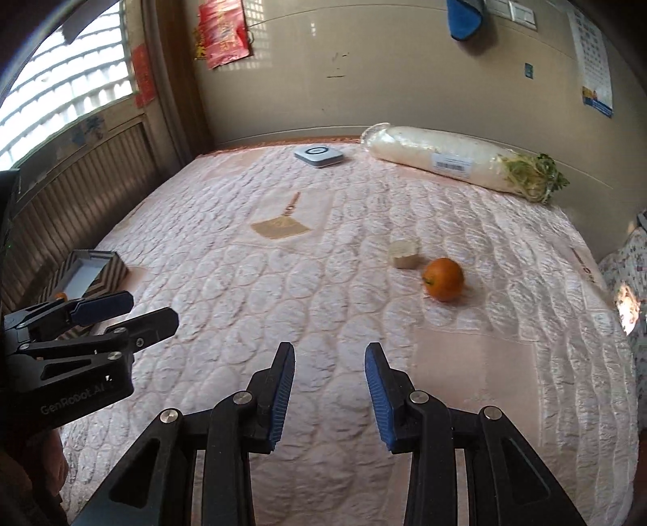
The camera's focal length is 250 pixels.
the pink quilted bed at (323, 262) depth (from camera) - 9.0 in
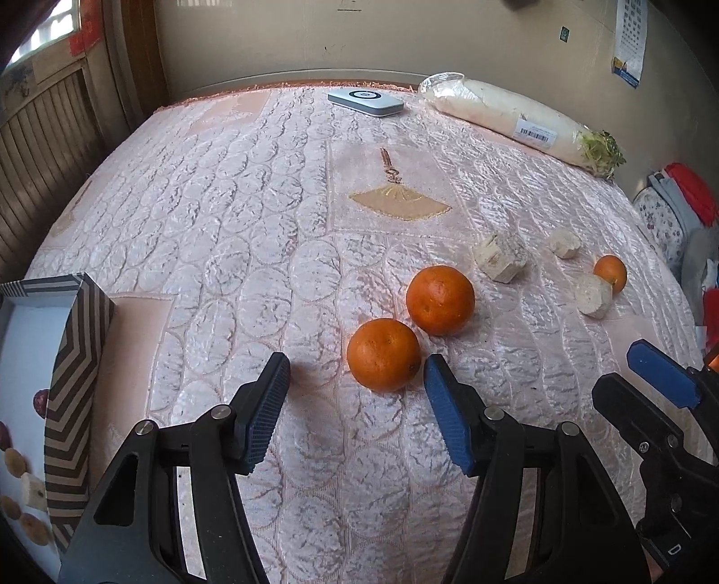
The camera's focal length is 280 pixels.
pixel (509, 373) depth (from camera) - 5.0 in
